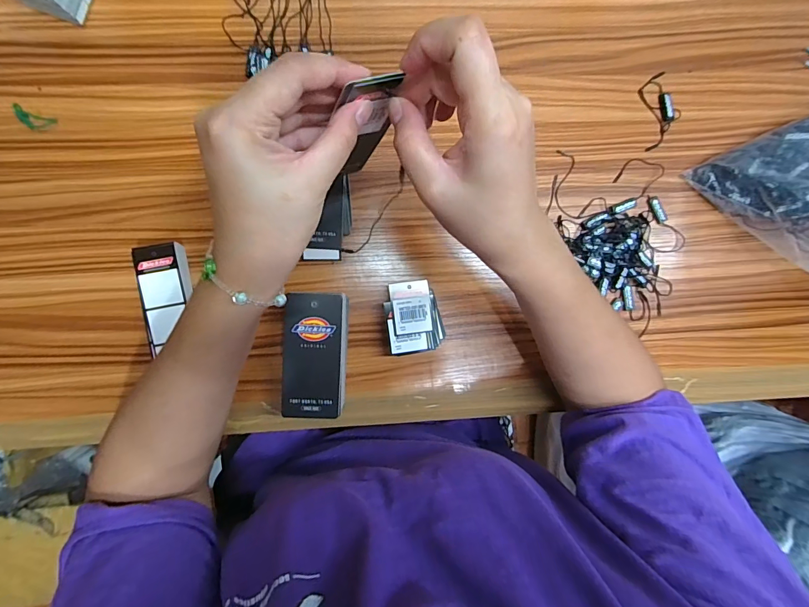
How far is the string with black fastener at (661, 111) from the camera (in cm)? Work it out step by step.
Opposite edges: (652, 75), (661, 144)
True size: about 7.0 cm
Size in the image = sqrt((661 - 652)^2 + (144 - 75)^2) = 70 px
Focal length: about 400 px
Distance from the camera = focal length * true size / size in the image = 400 * 7.0 / 70 = 40.0 cm
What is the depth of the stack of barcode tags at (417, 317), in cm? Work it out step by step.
Opposite edges: (408, 281), (419, 352)
True size: about 7.0 cm
Size in the image = sqrt((419 - 408)^2 + (352 - 281)^2) = 72 px
Distance from the camera = focal length * true size / size in the image = 400 * 7.0 / 72 = 38.9 cm
